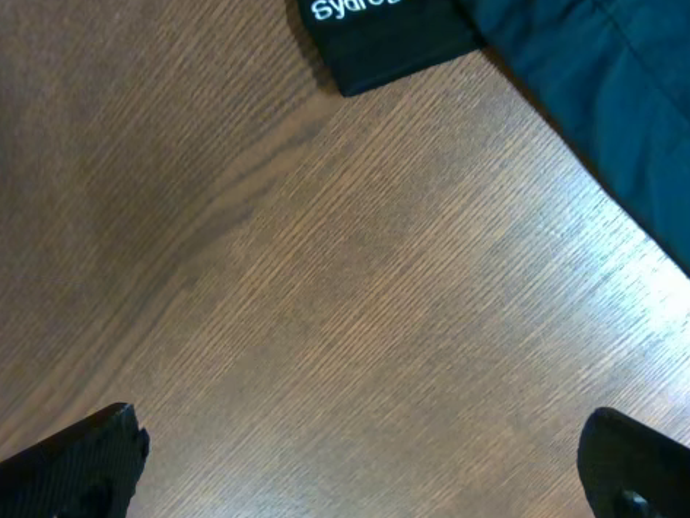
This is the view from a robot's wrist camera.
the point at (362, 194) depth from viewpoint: 22.6 centimetres
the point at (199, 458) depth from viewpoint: 26.3 centimetres
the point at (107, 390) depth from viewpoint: 25.5 centimetres
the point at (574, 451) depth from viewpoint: 25.3 centimetres
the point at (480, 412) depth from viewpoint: 25.0 centimetres
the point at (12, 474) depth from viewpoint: 6.5 centimetres
